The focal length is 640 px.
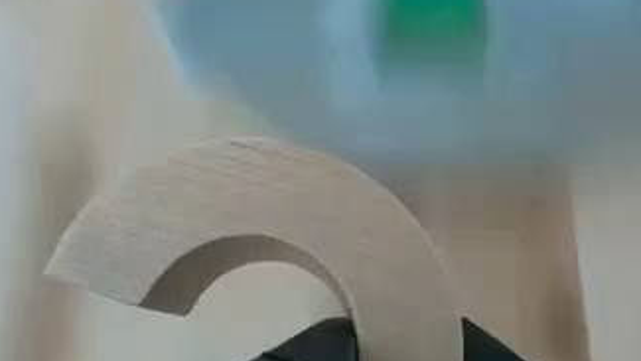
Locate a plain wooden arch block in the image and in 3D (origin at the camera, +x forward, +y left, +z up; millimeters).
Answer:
[267,245], at (97, 8, -10)

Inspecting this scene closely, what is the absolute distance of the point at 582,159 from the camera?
20.1cm

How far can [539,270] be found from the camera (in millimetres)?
191

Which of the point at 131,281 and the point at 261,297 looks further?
the point at 261,297

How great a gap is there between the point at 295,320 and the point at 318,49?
10.0cm

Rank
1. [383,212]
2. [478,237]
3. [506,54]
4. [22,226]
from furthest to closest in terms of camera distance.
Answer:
[22,226] > [506,54] > [478,237] > [383,212]

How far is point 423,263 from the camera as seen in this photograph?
9.3cm

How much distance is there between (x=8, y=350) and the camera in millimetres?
230

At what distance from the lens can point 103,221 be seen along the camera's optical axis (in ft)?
0.316

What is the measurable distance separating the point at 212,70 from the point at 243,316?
98 mm

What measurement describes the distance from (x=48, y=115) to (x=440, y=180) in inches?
6.44

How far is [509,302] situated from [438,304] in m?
0.108

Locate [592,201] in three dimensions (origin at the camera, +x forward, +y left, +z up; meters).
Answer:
(0.195, -0.084, -0.007)

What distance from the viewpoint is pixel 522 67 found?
21.7 centimetres

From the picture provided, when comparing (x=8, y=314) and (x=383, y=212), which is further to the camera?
(x=8, y=314)

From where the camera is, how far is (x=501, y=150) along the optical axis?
208 mm

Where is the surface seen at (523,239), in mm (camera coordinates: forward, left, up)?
(196, -63, -19)

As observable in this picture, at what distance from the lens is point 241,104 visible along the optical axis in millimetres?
243
